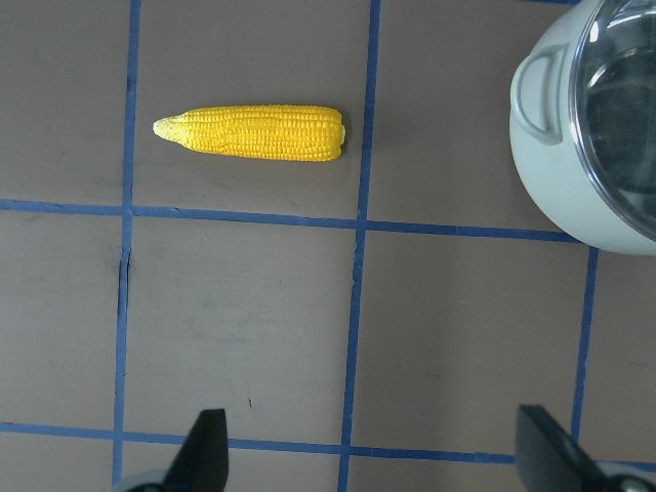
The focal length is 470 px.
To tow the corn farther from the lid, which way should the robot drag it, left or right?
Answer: left
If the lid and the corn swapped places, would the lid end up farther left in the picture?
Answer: yes
